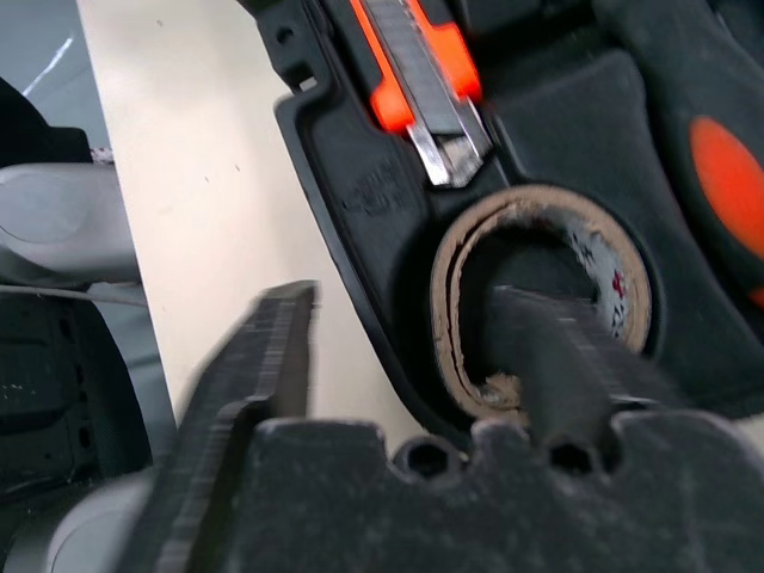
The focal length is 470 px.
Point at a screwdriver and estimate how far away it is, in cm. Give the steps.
Pixel: (423, 86)
Edge pixels: (371, 105), (475, 69)
Apparent span = √((475 - 371)² + (105 - 69)²) = 110 px
Real span ≈ 2.7 cm
Distance = focal length × real span / apparent span = 470 × 2.7 / 110 = 11.5 cm
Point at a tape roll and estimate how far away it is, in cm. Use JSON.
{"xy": [558, 211], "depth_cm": 10.6}
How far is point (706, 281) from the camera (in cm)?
9.9
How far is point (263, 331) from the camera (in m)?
0.084
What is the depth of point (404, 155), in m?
0.120
